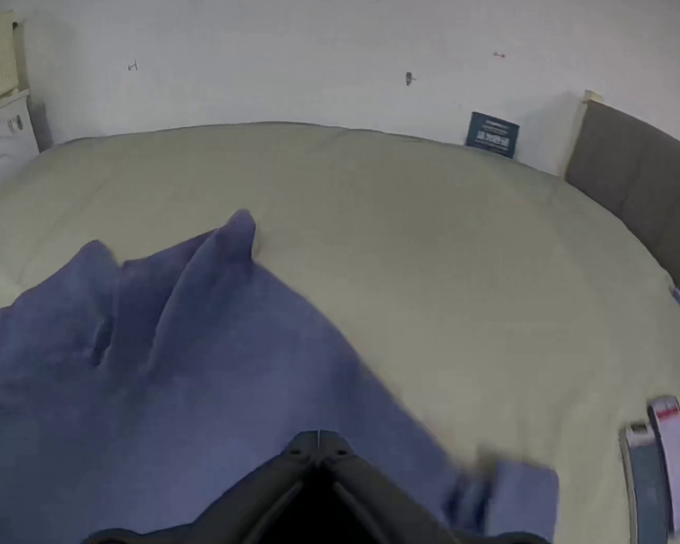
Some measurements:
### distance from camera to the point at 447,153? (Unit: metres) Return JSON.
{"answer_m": 0.736}

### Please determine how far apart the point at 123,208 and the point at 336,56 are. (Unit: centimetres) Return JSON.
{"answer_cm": 75.4}

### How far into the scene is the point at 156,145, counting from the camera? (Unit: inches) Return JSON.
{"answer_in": 26.5}

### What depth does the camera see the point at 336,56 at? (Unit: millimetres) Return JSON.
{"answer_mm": 766}

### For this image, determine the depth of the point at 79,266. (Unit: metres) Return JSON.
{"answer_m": 0.254}

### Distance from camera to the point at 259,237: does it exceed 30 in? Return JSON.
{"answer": false}

